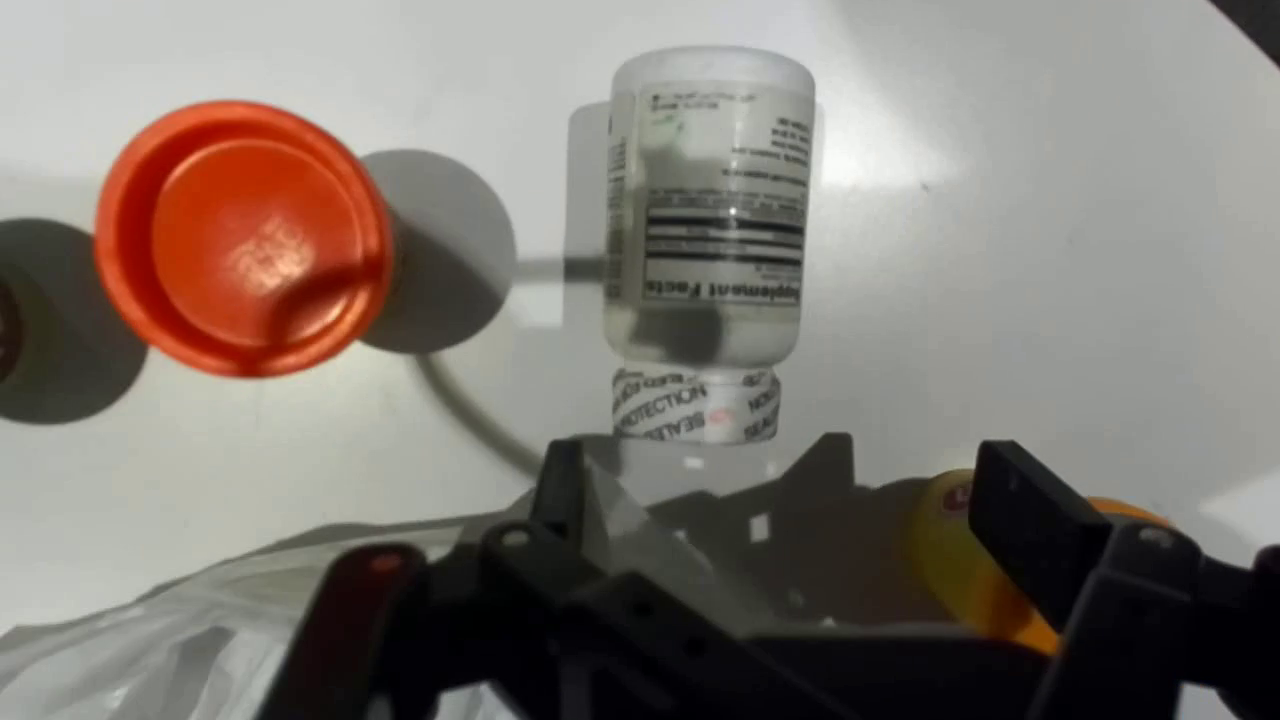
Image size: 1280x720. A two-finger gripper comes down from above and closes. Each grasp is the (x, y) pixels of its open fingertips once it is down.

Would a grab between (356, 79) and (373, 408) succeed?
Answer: Yes

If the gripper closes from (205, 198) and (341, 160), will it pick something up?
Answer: No

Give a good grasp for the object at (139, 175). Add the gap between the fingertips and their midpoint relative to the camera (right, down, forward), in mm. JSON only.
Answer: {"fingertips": [[295, 407], [297, 80]], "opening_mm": 72, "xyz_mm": [-77, -26, 162]}

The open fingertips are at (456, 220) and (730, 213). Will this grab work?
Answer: No

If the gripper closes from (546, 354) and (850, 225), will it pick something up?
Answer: Yes

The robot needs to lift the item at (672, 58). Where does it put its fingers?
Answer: [[562, 252], [826, 259]]

